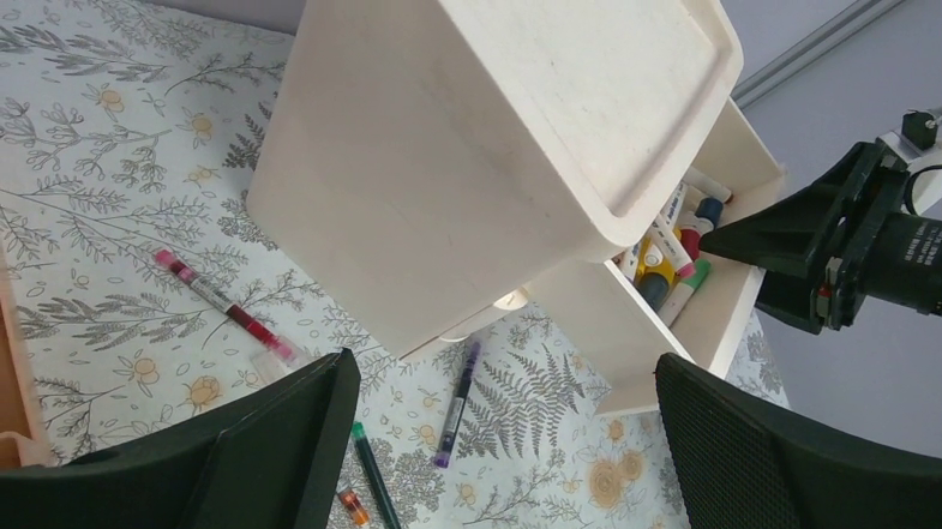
If the camera image were flipped horizontally, on which side of the red pen at (167,260) would the purple pen at (443,456) appear, left or right?
Left
Which way in the image should the purple pen at (443,456) be dragged so it ends up nearer the red pen at (167,260), left or right?
Left
